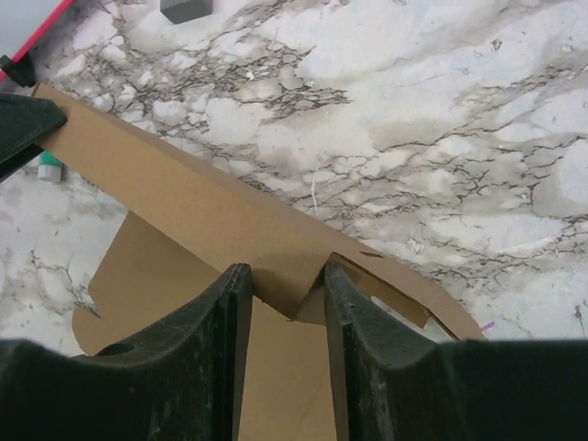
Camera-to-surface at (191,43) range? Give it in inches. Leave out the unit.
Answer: 14.2
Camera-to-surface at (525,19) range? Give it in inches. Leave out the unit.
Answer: 10.2
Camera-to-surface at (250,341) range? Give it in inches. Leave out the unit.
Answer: 11.8
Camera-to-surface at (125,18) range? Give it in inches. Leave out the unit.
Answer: 15.6
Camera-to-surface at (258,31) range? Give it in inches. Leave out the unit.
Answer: 13.2
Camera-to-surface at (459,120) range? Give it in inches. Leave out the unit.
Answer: 10.4
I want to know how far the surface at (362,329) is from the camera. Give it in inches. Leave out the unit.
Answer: 3.3
